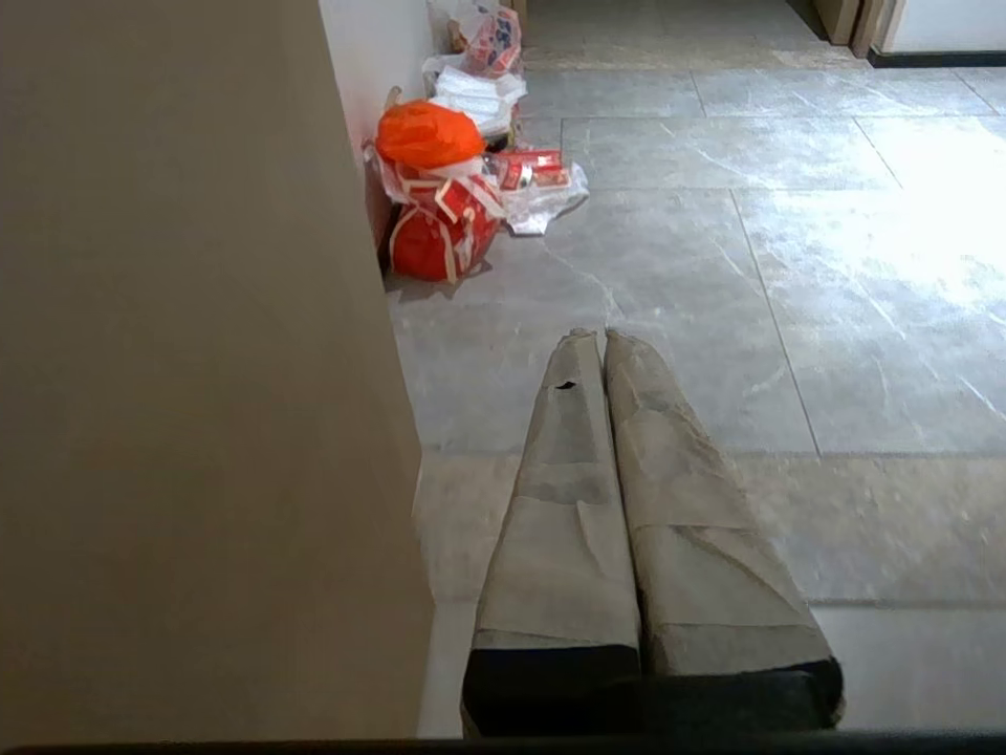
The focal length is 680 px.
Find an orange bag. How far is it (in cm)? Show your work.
Pixel: (430, 137)
Endpoints: (380, 124), (483, 151)
Apparent size = sqrt((483 - 380)^2 + (151 - 124)^2) = 106 px
True size ≈ 19.2 cm
Distance = focal length * true size / apparent size = 680 * 19.2 / 106 = 123.2 cm
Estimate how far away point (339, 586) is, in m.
0.528
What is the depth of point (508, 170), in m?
1.511
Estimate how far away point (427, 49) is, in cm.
185.4
